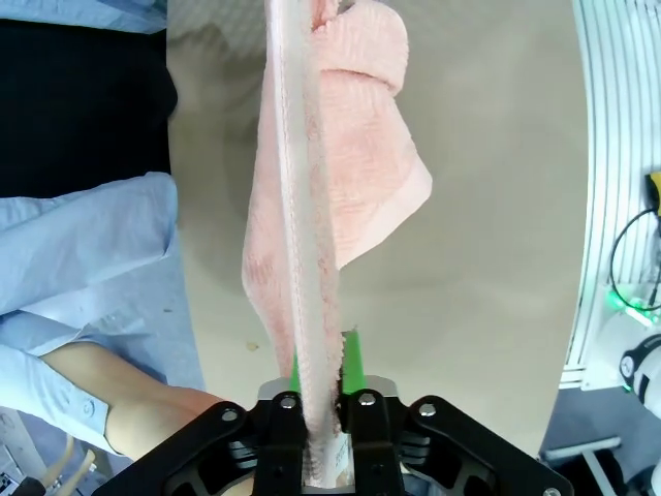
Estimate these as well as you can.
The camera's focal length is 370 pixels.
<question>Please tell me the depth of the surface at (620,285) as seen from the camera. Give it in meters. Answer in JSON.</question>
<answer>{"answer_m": 0.583}</answer>
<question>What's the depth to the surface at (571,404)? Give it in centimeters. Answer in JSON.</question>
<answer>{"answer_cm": 153.4}</answer>
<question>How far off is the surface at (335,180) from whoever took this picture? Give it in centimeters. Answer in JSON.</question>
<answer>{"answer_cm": 42.9}</answer>
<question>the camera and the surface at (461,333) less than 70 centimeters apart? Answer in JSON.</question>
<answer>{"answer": true}</answer>
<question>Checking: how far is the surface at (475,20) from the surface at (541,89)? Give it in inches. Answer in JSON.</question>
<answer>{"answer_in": 5.0}</answer>
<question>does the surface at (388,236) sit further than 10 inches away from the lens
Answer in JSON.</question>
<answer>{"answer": true}</answer>
